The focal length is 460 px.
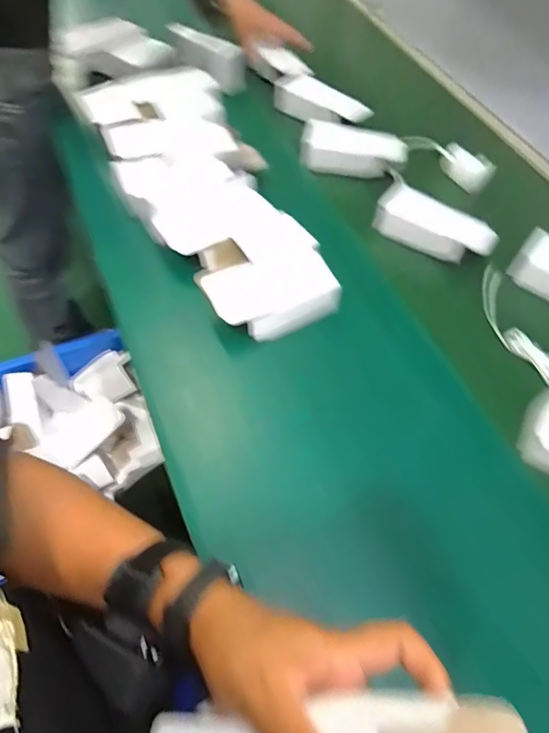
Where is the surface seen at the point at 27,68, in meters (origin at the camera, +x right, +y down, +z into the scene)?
(-0.348, -0.419, 0.642)

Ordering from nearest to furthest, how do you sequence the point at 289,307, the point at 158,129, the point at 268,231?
the point at 289,307 → the point at 268,231 → the point at 158,129

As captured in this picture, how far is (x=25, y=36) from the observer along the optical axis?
73.2cm

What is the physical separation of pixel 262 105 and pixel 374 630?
2.855ft

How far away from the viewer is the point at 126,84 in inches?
29.08

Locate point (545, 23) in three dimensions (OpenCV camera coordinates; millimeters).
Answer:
(882, -1114, 1485)

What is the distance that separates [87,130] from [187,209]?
299mm

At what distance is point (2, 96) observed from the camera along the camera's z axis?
651mm

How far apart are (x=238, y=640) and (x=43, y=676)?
199 mm

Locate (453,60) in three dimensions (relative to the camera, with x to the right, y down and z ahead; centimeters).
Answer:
(62.9, -107.3, 160.2)

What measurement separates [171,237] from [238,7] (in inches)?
22.03

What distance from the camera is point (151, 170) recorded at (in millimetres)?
613

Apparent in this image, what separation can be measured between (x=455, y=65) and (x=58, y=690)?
78.41 inches

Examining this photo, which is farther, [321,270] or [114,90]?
[114,90]

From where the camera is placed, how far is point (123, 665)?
12.23 inches

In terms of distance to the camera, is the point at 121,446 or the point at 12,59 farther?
the point at 121,446

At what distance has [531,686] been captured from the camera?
494 millimetres

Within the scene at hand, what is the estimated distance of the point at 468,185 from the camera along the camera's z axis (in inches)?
29.91

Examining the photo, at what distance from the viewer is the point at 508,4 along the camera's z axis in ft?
4.764

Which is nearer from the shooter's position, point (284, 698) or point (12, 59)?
point (284, 698)

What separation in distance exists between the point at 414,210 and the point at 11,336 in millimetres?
1510

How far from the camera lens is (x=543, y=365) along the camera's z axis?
557 mm

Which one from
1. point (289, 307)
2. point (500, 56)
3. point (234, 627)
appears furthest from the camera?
point (500, 56)
